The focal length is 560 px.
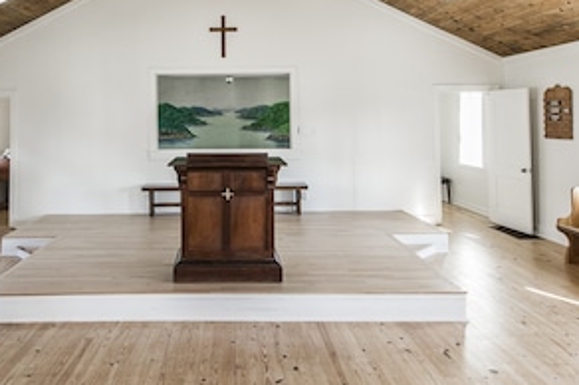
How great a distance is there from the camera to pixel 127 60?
22.4 ft

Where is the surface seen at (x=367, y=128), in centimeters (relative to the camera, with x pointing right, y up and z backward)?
(97, 87, -730)

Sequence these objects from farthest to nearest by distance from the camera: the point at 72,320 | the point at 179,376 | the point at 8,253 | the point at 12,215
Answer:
the point at 12,215 → the point at 8,253 → the point at 72,320 → the point at 179,376

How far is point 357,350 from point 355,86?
4.11 meters

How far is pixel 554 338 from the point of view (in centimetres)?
414

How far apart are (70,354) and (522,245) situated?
5.02 meters

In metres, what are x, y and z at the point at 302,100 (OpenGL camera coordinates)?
(0.14, 1.21, -7.14)

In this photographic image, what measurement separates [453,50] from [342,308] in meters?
4.41

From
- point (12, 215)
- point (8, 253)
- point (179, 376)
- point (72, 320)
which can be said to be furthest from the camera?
point (12, 215)

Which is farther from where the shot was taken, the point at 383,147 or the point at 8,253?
the point at 383,147

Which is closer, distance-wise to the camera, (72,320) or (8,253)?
(72,320)

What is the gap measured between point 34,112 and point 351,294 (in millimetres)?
4780

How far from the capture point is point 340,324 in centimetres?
430

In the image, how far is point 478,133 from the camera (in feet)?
28.2

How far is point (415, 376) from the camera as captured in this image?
3.54 m

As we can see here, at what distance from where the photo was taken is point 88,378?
3349 mm

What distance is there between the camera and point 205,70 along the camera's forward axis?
695cm

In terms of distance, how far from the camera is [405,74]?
23.9ft

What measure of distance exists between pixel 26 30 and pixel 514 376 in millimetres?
6352

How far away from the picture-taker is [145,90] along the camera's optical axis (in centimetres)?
691

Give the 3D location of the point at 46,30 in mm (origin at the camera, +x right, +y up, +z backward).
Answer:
(-3132, 2075, -6661)

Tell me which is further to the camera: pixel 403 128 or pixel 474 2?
pixel 403 128

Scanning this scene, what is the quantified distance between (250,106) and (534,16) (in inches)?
130
